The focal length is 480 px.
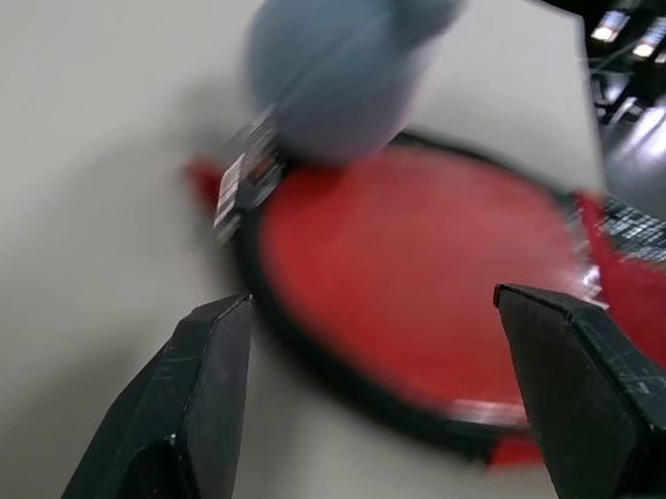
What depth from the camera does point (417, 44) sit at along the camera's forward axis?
15.5 cm

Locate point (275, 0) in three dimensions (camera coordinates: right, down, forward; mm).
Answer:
(-19, -85, 162)

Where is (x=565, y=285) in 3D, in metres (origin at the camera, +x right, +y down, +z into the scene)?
(0.093, 0.014, 0.192)

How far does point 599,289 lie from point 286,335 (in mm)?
133

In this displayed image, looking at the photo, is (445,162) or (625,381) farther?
(445,162)

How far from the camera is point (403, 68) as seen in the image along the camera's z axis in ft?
0.519

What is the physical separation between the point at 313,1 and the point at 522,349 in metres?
0.123

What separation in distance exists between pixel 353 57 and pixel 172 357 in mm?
116

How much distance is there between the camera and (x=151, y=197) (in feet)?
0.595

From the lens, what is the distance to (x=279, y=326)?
0.478 feet

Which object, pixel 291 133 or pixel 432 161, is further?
pixel 432 161

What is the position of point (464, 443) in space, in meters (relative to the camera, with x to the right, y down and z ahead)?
(0.036, 0.053, 0.131)

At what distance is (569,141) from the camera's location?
32.3cm

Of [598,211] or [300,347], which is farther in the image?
[598,211]

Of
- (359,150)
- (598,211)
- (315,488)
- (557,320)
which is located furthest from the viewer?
(598,211)

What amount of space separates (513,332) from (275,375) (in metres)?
0.075

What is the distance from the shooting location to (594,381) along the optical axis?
6.9 centimetres

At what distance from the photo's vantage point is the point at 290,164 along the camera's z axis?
0.186m

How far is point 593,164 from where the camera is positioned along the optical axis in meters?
0.310

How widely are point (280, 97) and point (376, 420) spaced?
4.28 inches

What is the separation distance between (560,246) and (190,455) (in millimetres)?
195

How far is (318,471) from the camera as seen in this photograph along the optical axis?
5.18 inches

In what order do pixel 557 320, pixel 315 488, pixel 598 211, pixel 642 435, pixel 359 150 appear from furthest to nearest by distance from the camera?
pixel 598 211, pixel 359 150, pixel 315 488, pixel 557 320, pixel 642 435
